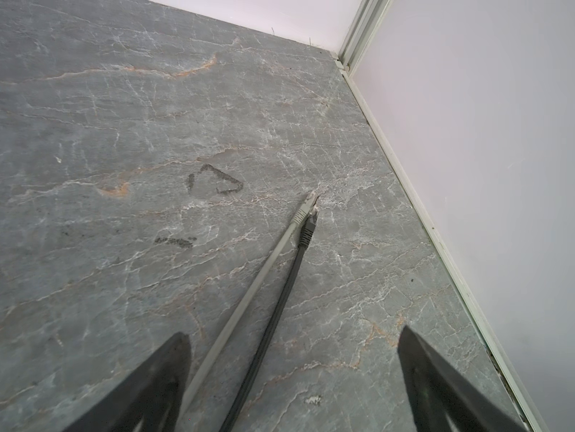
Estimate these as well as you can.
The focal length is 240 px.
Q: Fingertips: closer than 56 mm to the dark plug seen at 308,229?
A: No.
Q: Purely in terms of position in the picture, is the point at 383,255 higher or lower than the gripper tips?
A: Higher.
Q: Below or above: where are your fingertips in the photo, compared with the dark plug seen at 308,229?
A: Below.
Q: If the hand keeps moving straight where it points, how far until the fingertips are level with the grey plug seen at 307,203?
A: 15 cm.
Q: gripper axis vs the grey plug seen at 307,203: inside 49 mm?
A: Yes.
